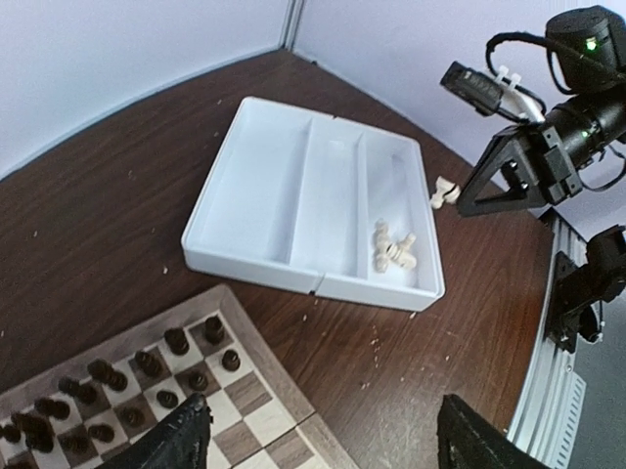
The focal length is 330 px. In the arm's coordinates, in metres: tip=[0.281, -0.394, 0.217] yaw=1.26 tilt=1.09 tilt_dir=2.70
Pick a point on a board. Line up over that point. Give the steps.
Board: at (266, 427)
Going straight down, the gripper lands at: (271, 440)
Gap right in the image ≈ -0.005 m
Gap up in the image ≈ 0.011 m
Image right, in the arm's axes = (cos(yaw), sin(yaw)) = (cos(1.26), sin(1.26)) = (0.306, 0.952)
Image up, in the arm's axes = (-sin(yaw), cos(yaw)) = (-0.952, 0.306)
Move = gap right × image right + gap up × image up = -0.005 × (0.306, 0.952) + 0.011 × (-0.952, 0.306) = (-0.012, -0.001) m
Goal = tip + move = (0.281, -0.394) + (-0.012, -0.001) = (0.269, -0.395) m
Distance to move = √((-0.012)² + (-0.001)²) = 0.012 m
Lined up before the move (within 0.02 m)? 0.012 < 0.02, so yes
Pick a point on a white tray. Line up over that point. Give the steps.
White tray: at (300, 185)
Going straight down, the gripper lands at: (271, 440)
Gap right in the image ≈ 0.013 m
Gap up in the image ≈ 0.299 m
Image right, in the arm's axes = (cos(yaw), sin(yaw)) = (cos(1.26), sin(1.26)) = (0.306, 0.952)
Image up, in the arm's axes = (-sin(yaw), cos(yaw)) = (-0.952, 0.306)
Move = gap right × image right + gap up × image up = 0.013 × (0.306, 0.952) + 0.299 × (-0.952, 0.306) = (-0.281, 0.104) m
Goal = tip + move = (0.281, -0.394) + (-0.281, 0.104) = (0.000, -0.290) m
Distance to move = √((-0.281)² + 0.104²) = 0.300 m
Lined up before the move (within 0.02 m)? 0.300 ≥ 0.02, so no
